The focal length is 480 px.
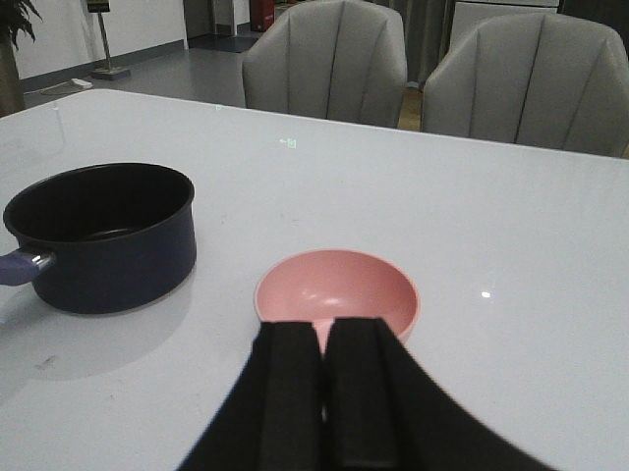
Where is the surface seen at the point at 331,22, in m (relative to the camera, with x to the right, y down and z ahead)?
(0.057, -0.568, 1.364)

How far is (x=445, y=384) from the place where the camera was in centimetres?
39.1

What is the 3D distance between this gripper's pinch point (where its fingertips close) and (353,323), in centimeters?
1.5

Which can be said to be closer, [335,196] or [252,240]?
[252,240]

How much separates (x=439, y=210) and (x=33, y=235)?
474 mm

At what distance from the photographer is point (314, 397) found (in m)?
0.08

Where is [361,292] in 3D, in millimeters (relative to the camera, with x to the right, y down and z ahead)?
(46, 63, 447)

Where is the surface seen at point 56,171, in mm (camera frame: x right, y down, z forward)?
(-384, -80, 736)

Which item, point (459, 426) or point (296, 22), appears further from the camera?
point (296, 22)

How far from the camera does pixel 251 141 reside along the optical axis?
852 millimetres

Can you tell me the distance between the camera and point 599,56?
1.09 m

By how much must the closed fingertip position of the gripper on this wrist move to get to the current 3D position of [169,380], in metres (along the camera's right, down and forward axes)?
(-0.117, 0.093, 0.274)

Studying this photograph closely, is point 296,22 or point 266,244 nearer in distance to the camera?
point 266,244

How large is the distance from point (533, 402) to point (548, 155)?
0.56m

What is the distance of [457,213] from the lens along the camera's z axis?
0.64 meters

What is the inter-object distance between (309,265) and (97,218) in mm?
271

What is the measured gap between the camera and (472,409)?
14.61 inches

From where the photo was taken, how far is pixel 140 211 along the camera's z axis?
1.874 feet

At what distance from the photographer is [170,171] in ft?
1.76

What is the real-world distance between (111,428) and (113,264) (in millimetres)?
136

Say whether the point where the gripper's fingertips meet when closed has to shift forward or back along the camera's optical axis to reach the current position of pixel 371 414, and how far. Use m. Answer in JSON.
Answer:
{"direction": "back", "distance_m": 0.038}

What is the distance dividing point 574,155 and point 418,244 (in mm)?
428

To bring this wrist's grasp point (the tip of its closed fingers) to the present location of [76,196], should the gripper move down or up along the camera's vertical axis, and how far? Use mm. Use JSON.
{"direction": "up", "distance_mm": 62}

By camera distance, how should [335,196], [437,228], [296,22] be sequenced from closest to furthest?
[437,228], [335,196], [296,22]

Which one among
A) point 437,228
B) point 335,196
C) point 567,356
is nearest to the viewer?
point 567,356

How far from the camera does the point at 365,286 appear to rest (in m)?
0.45

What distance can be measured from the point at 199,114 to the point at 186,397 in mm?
716
